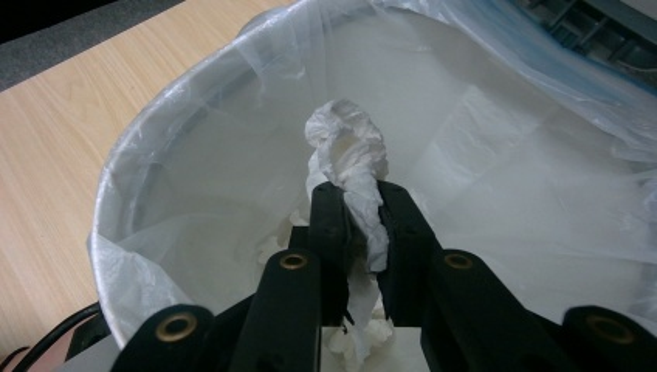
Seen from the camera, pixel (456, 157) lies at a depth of twenty-three centimetres.
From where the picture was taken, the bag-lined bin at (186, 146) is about fourteen centimetres away.
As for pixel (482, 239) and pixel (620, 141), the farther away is pixel (482, 239).
